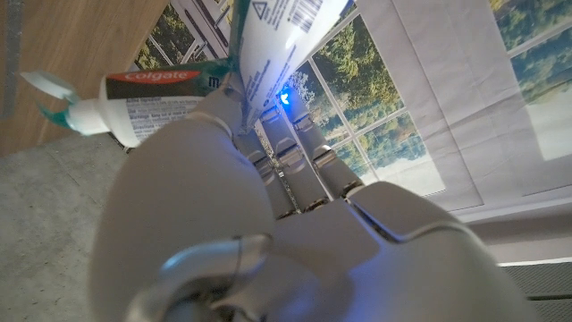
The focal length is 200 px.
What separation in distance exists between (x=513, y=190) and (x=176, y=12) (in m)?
0.823

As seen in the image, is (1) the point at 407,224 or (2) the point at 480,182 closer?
(1) the point at 407,224

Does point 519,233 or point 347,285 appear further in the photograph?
point 519,233

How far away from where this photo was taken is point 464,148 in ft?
1.304

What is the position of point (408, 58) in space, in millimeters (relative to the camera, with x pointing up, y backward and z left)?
(182, -370, -236)

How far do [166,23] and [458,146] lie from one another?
726 mm

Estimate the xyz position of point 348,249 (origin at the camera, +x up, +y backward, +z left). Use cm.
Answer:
(-2.4, -6.2, -2.1)

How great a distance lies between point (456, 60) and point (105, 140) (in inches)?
44.17

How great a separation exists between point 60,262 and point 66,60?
1.822 ft

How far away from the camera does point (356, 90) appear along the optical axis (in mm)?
427

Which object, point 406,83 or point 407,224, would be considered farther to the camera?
point 406,83

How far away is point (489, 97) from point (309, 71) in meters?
0.327

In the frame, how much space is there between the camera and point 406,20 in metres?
0.348

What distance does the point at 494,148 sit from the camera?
37.9cm

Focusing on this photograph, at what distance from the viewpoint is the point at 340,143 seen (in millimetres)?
491

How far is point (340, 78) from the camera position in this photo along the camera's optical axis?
1.403 feet

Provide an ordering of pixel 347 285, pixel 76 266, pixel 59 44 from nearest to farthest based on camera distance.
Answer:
1. pixel 347 285
2. pixel 59 44
3. pixel 76 266

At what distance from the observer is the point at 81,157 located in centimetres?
73.8

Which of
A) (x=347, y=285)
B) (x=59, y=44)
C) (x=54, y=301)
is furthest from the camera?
(x=54, y=301)

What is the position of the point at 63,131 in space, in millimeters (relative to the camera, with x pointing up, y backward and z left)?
(105, -679, 739)

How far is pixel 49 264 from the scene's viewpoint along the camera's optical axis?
0.598 metres

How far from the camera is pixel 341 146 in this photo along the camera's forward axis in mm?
493

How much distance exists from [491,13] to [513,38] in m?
0.050
